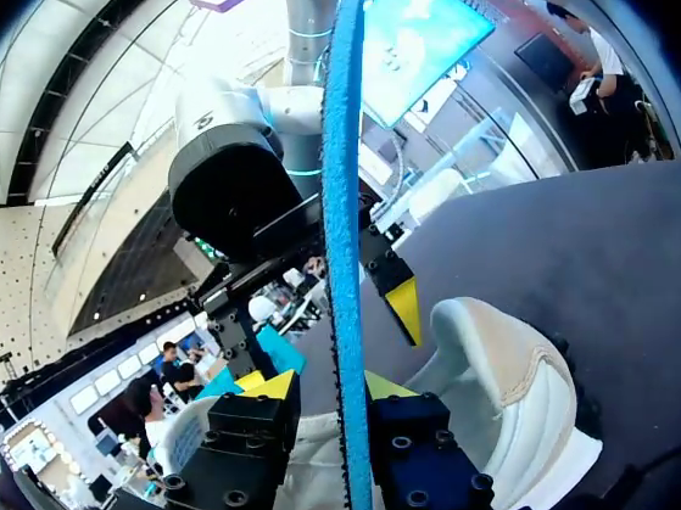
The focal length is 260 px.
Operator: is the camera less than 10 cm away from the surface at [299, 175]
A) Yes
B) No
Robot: B
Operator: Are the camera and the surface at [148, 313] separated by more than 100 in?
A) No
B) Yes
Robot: B
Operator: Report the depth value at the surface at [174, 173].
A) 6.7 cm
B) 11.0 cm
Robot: B
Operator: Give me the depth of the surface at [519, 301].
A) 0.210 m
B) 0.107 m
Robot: A
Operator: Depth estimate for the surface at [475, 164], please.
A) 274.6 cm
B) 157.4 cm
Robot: A
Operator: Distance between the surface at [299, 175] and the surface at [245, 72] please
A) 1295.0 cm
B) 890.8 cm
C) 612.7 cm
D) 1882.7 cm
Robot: C
